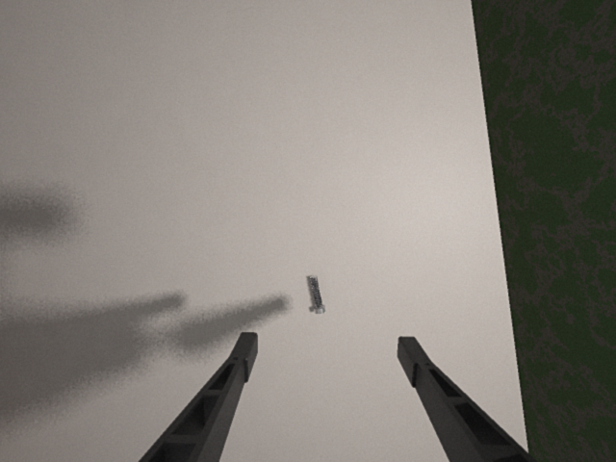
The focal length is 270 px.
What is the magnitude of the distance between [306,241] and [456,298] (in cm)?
16.8

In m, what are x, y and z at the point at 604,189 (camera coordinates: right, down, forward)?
(0.510, -0.072, 0.466)

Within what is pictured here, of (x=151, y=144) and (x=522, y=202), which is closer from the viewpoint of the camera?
(x=151, y=144)

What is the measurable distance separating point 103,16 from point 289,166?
0.228m

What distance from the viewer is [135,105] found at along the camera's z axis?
0.885 feet

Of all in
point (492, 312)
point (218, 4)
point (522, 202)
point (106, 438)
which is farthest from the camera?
point (522, 202)

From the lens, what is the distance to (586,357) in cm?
56.2

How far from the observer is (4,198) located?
0.282 metres

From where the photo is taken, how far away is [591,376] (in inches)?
22.04

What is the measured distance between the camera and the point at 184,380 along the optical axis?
298 millimetres

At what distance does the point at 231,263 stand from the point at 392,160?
0.195 meters

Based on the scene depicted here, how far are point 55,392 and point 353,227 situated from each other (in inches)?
14.84

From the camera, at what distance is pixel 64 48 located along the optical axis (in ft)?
0.872

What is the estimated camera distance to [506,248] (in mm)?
743

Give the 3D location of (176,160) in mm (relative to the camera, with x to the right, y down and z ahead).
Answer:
(-133, -72, 274)

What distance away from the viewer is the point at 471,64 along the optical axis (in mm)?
259

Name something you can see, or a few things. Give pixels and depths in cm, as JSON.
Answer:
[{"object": "bolt", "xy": [317, 295], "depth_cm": 27.5}]

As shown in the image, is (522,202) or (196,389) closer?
(196,389)
